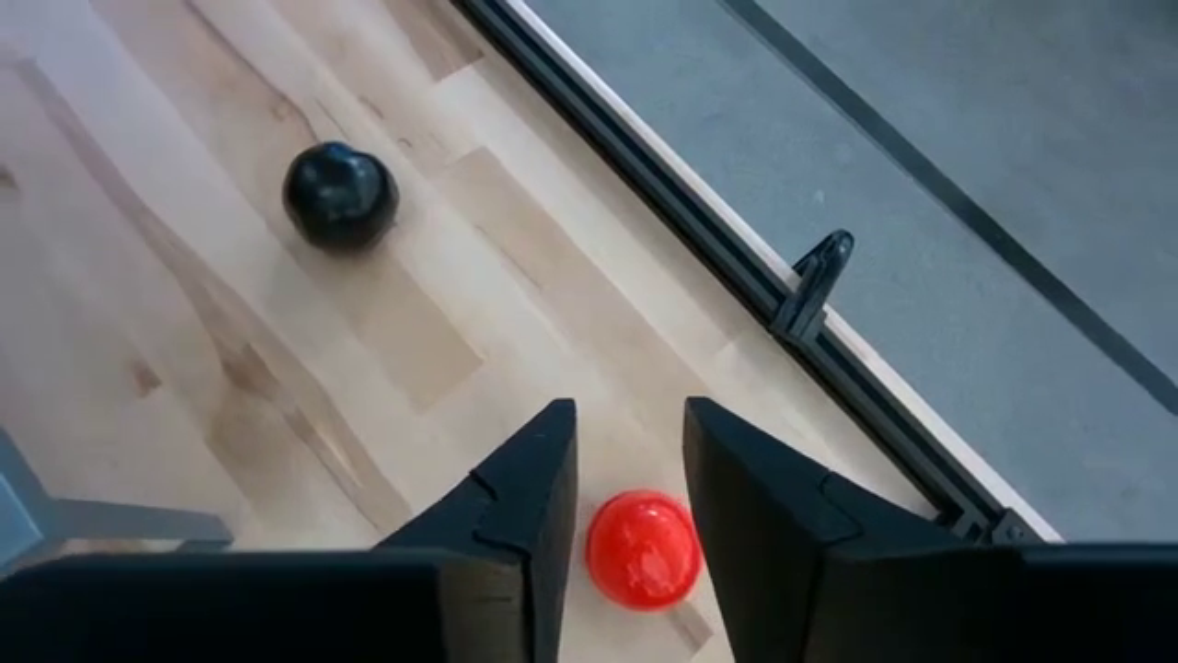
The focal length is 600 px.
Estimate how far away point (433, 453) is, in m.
0.310
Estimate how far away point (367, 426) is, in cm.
31.1
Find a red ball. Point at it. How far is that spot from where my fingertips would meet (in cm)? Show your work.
Where the fingertips would meet: at (643, 430), depth: about 10.9 cm
Red ball: at (645, 560), depth: about 26.9 cm
Ahead = object depth - fingertip depth = 26.9 - 10.9 = 16.0 cm
Right of the fingertips: about 1.6 cm
Down from the fingertips: about 8.6 cm
Straight-line distance = sqrt(ahead^2 + right^2 + down^2) = sqrt(16.0^2 + 1.6^2 + 8.6^2) = 18.2 cm
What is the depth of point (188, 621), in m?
0.035
